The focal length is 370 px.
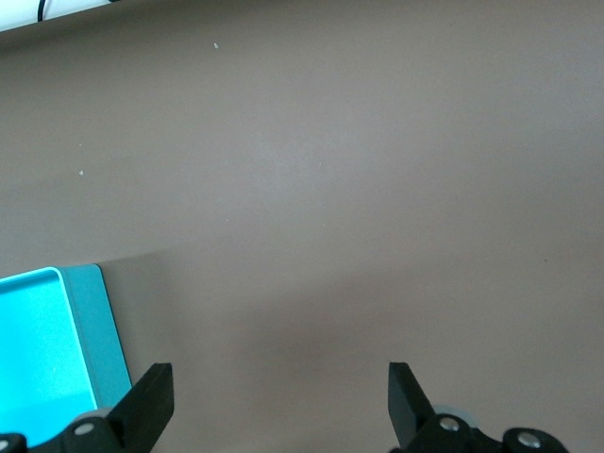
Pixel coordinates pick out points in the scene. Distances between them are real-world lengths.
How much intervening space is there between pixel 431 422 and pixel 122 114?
0.591 meters

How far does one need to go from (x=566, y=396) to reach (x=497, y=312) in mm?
172

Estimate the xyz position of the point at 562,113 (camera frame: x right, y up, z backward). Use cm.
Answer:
(38.4, 17.4, -54.1)

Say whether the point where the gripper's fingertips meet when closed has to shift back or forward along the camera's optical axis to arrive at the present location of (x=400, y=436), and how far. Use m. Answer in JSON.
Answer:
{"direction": "back", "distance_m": 0.032}

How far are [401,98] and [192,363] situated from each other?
0.517 metres

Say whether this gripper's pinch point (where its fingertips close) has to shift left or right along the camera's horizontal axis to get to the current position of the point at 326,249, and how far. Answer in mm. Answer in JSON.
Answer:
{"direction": "right", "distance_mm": 42}

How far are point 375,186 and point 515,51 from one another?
287 millimetres

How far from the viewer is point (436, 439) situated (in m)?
0.098

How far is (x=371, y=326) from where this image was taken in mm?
563

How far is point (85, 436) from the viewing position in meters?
0.100

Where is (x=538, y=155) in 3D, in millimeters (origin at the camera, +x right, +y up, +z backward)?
(350, 113, -544)

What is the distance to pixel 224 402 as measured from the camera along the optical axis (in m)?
0.573

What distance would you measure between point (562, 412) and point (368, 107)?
559 mm

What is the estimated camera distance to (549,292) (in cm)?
55.5

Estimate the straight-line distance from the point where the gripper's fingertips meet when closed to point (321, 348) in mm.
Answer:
421

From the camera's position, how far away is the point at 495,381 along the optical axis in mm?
564

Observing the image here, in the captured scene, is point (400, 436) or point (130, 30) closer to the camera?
point (400, 436)

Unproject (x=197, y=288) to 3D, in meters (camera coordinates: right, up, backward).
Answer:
(-0.165, -0.089, -0.564)

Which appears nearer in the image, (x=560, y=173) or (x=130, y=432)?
(x=130, y=432)

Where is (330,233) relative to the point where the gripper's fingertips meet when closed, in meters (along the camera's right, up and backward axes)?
(0.049, 0.058, -0.392)

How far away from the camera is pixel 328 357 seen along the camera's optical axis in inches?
22.30

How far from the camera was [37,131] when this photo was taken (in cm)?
55.4

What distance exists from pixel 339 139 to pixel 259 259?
0.218 metres

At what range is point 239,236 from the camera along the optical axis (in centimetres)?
55.8

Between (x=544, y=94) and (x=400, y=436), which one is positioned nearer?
(x=400, y=436)
